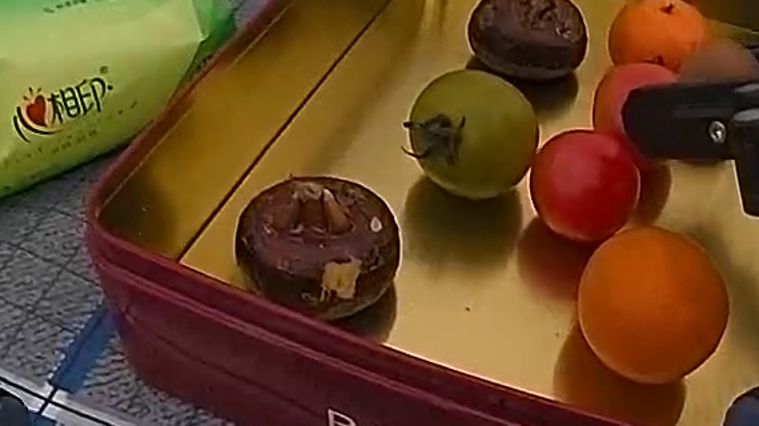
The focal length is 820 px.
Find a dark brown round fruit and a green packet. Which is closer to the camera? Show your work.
Dark brown round fruit: at (314, 240), depth ≈ 19.9 cm
Green packet: at (19, 41), depth ≈ 22.0 cm
Comparison: 19.9 < 22.0
Closer: dark brown round fruit
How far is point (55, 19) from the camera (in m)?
0.228
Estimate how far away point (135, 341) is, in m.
0.180
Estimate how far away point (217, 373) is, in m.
0.172
